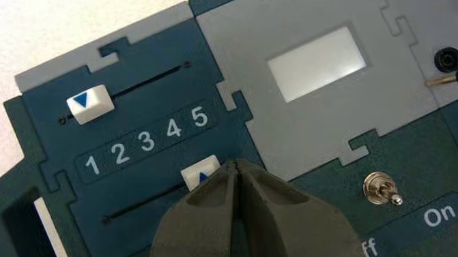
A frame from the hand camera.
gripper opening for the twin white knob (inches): 0.7
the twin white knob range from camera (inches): 5.4
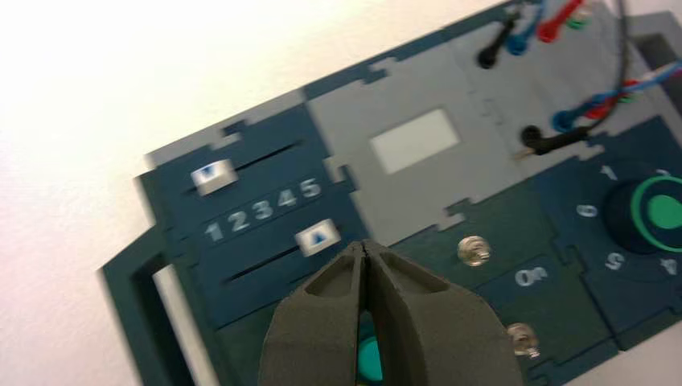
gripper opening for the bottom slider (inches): 0.6
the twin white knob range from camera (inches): 7.4
